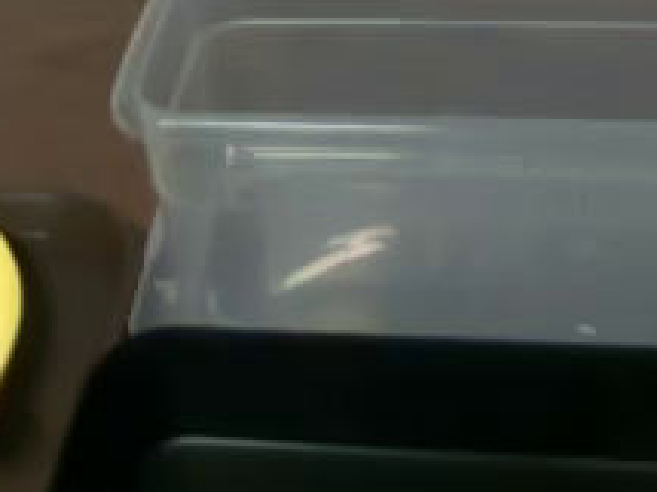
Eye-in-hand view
> Is the spot at column 102, row 157 at less than 25 cm from the camera? True or false?
false
> Range to the spot at column 539, row 68 in centimeters? No need to be exact.
40 cm
> Is the spot at column 209, row 1 less than 87 cm away from where the picture was taken? True or false?
true
> Can you tell me which is farther away, the spot at column 71, row 132 or the spot at column 631, row 291?
the spot at column 71, row 132
